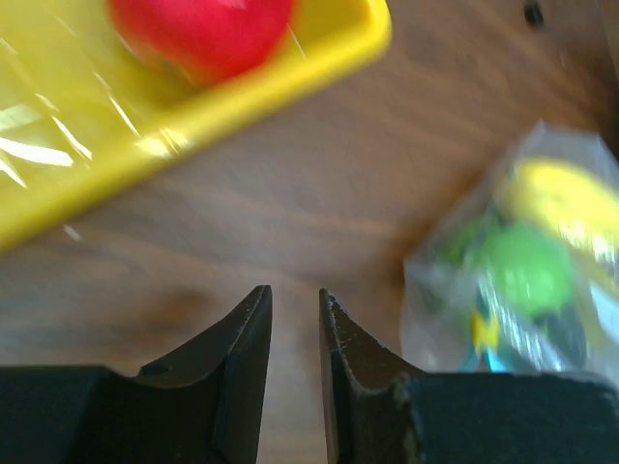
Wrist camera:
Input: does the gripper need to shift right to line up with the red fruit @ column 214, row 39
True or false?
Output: false
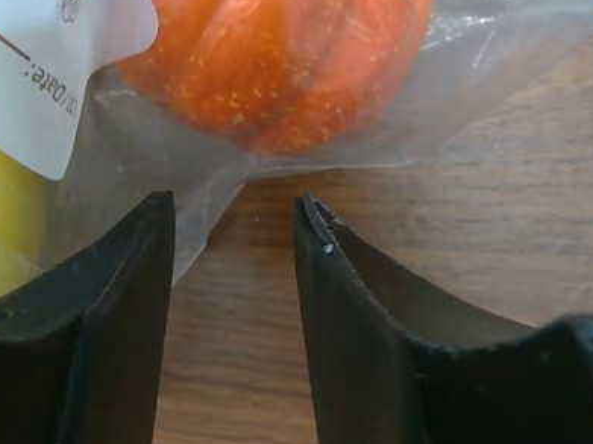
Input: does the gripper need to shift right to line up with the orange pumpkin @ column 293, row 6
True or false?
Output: true
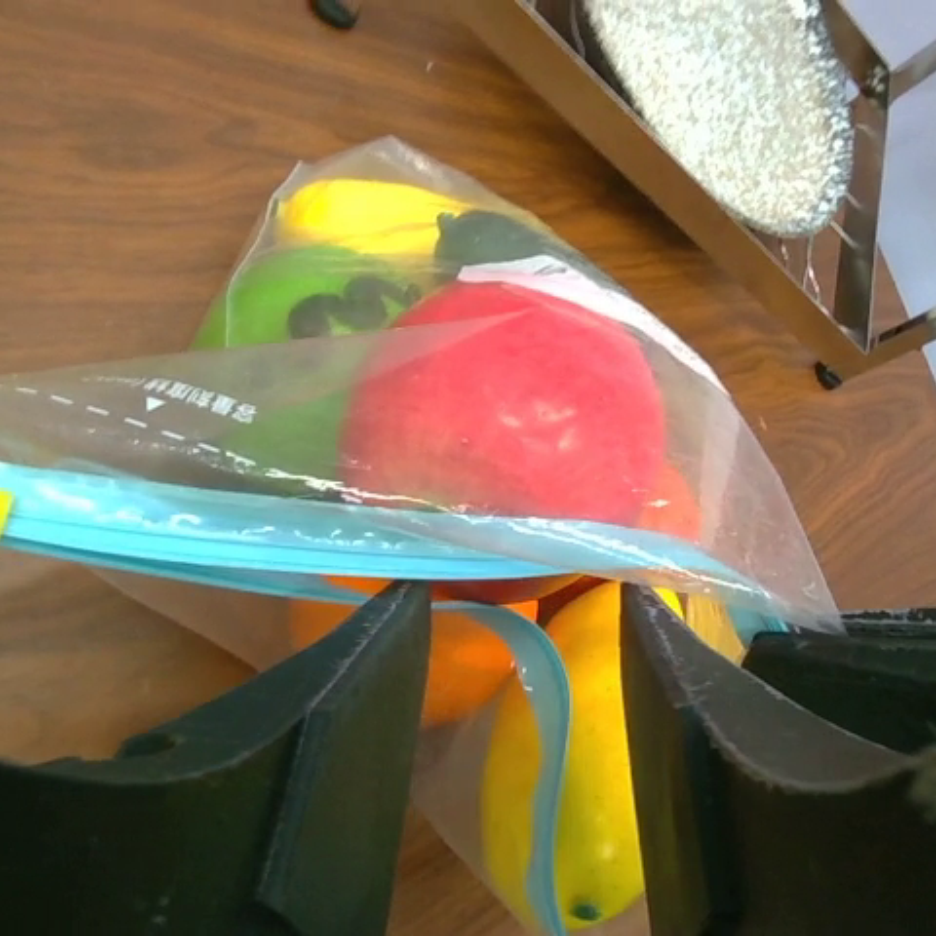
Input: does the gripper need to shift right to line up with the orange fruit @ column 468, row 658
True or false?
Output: false
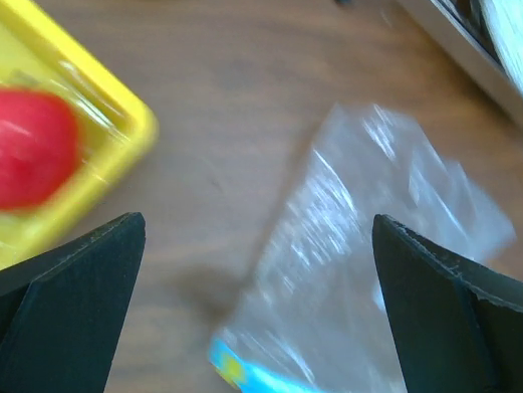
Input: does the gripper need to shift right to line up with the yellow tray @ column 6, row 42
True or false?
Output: false
